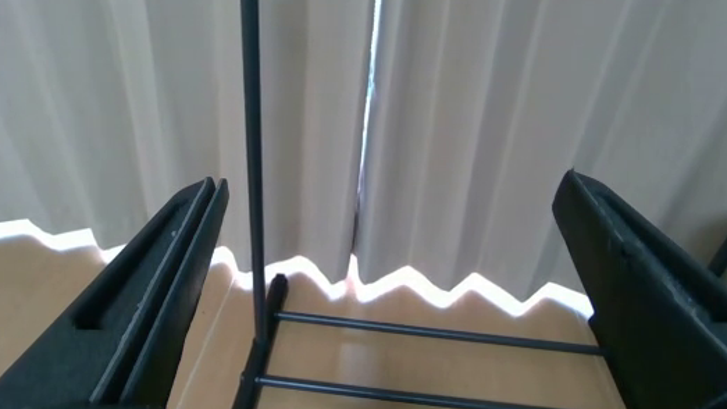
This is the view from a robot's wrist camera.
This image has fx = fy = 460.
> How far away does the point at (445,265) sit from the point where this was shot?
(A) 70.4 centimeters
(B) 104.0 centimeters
(B)
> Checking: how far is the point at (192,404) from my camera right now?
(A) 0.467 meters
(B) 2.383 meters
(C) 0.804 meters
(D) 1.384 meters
(C)
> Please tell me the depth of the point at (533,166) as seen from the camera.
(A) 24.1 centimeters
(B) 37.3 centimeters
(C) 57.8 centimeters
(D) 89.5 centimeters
(D)
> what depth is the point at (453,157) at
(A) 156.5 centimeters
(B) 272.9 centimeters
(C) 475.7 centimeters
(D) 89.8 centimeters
(D)
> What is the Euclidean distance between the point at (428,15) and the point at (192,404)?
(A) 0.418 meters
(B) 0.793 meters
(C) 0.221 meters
(B)
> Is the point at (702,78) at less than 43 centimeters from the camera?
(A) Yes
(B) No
(B)
